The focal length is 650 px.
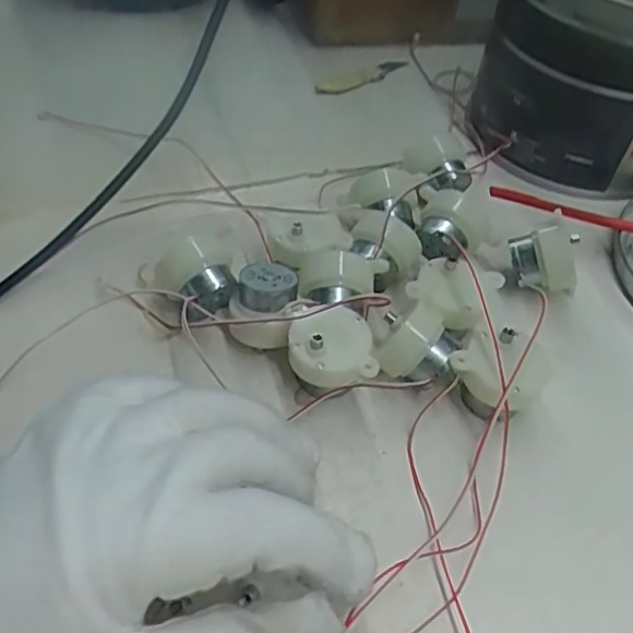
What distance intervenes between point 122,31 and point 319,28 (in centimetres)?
13.9

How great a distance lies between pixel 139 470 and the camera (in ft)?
0.60

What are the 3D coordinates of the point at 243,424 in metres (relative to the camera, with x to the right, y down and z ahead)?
(-0.023, 0.034, 0.205)

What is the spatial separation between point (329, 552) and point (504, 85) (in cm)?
28.0

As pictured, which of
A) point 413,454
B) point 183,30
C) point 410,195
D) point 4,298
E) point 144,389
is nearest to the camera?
point 144,389

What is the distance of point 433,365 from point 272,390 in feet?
0.21

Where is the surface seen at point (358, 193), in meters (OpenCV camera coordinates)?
(0.020, -0.059, 0.314)

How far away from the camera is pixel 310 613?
0.560 ft

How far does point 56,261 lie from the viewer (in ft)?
0.97

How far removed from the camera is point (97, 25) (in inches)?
17.47

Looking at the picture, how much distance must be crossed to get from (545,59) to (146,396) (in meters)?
0.27

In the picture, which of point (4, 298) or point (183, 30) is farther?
point (183, 30)

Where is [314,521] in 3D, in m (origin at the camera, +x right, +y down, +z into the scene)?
(0.000, 0.057, 0.183)

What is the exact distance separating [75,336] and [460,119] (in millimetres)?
265

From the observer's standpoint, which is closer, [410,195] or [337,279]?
[337,279]

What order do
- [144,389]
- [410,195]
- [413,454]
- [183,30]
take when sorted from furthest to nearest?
[183,30]
[410,195]
[413,454]
[144,389]

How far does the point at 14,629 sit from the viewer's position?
155mm

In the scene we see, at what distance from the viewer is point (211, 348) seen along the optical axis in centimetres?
27.3

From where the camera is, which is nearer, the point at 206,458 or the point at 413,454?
the point at 206,458

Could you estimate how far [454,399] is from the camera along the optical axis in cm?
26.4

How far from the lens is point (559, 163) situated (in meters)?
0.36

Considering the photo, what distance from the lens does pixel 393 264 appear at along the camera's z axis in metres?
0.29

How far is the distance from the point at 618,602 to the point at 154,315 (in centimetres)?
20.5
